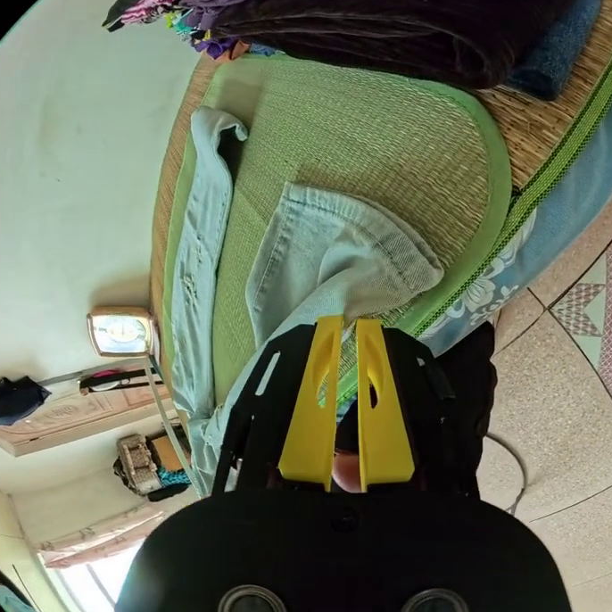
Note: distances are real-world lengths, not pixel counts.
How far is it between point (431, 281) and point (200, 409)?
0.63 m

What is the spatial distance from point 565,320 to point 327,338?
61.7 centimetres

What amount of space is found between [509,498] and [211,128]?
1.13 m

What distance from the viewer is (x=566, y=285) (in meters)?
0.35

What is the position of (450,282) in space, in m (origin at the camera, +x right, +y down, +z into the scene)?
(0.087, -0.016, 0.135)

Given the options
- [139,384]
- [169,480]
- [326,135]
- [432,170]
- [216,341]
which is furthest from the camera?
[169,480]

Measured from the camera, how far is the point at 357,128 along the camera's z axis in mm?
173

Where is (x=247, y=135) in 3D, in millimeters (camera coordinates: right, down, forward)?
(-85, -228, 294)

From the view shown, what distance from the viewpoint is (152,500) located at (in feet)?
5.98

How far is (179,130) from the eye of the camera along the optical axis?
564 mm

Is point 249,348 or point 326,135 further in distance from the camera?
point 249,348

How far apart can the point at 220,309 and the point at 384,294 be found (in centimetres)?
33.4

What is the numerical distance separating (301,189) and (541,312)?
582mm

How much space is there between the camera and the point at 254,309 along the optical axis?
259 millimetres

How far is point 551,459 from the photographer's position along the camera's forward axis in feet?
1.20

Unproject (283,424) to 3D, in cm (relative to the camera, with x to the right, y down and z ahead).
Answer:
(-0.8, 3.5, 7.0)

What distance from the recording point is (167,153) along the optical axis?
0.66 metres

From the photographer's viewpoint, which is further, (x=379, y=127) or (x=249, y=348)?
(x=249, y=348)

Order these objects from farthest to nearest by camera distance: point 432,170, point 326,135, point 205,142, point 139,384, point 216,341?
1. point 139,384
2. point 216,341
3. point 205,142
4. point 326,135
5. point 432,170

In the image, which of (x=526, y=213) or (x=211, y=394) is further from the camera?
(x=211, y=394)

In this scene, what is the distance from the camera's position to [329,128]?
194 millimetres

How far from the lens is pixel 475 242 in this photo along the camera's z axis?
0.394ft

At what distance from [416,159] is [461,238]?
0.208 feet
